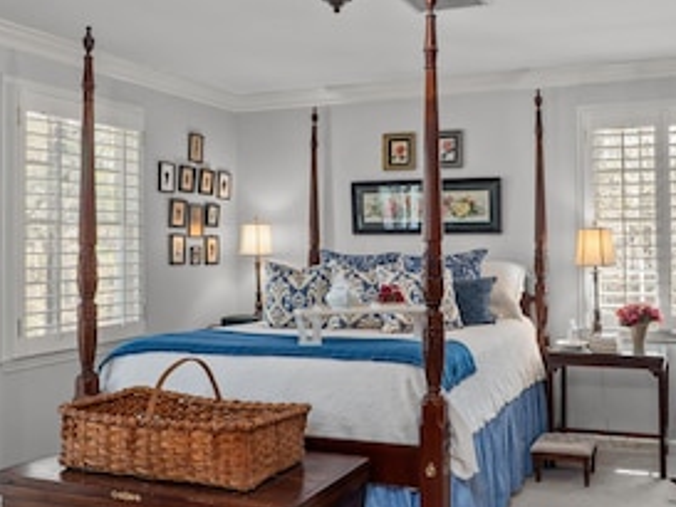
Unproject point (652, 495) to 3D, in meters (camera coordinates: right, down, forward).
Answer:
(1.63, 1.26, 4.22)

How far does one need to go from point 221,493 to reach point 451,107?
11.6ft

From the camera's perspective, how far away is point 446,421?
126 inches

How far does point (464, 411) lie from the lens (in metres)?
3.37

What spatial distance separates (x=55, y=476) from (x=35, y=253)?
5.81 ft

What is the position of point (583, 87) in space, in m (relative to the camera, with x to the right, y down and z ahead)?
(1.57, -1.06, 5.22)

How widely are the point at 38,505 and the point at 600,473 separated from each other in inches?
119

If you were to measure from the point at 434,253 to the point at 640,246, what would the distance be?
242cm

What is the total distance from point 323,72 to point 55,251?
6.59ft

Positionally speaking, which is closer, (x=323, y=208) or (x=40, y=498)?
(x=40, y=498)

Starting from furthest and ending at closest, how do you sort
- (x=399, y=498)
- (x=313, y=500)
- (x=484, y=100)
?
(x=484, y=100)
(x=399, y=498)
(x=313, y=500)

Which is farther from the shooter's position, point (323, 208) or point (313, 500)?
point (323, 208)

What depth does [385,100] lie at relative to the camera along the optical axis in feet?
19.1

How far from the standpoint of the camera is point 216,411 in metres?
3.12

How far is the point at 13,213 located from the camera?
440 centimetres

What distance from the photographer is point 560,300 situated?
5.28m

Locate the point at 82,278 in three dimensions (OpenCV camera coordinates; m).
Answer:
(-1.06, 0.10, 3.64)

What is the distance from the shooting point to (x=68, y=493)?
296 centimetres

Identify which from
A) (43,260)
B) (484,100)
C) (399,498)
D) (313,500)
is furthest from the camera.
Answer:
(484,100)

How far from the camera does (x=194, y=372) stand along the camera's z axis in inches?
149

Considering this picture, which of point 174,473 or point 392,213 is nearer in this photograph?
point 174,473

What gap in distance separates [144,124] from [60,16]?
3.98ft

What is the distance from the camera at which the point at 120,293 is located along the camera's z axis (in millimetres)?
5159
